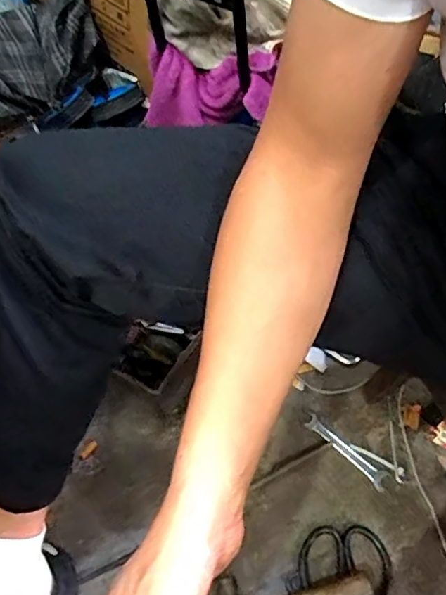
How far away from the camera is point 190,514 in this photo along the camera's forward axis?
339mm

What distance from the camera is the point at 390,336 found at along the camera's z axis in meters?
0.440

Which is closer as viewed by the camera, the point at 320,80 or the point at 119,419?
the point at 320,80

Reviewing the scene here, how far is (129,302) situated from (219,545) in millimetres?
186

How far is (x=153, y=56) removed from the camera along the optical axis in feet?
2.171

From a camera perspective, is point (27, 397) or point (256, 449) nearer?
point (256, 449)

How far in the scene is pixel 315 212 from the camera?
0.352 metres

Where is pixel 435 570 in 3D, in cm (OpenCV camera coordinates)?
(26.2, 33.4, 67.2)

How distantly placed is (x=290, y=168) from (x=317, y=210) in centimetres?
3.4

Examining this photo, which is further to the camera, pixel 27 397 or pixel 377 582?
pixel 377 582

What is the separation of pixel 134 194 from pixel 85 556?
0.496m

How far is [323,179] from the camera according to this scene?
349mm

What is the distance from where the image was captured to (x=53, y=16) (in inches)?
36.39

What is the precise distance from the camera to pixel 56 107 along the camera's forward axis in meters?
0.987

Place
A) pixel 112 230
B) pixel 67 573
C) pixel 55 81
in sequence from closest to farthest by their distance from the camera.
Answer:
pixel 112 230 → pixel 67 573 → pixel 55 81

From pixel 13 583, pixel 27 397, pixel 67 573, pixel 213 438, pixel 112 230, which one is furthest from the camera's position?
pixel 67 573

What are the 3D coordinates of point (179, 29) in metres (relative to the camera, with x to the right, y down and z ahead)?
(-0.051, -0.316, 0.611)

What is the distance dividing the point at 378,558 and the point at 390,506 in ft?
0.212

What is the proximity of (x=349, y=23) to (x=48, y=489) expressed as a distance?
0.491 meters

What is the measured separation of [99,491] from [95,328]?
1.144ft

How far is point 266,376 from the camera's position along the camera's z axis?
35.5 cm

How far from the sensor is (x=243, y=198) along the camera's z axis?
359 mm

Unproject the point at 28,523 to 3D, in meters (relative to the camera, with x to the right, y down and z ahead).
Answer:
(-0.188, 0.218, 0.546)
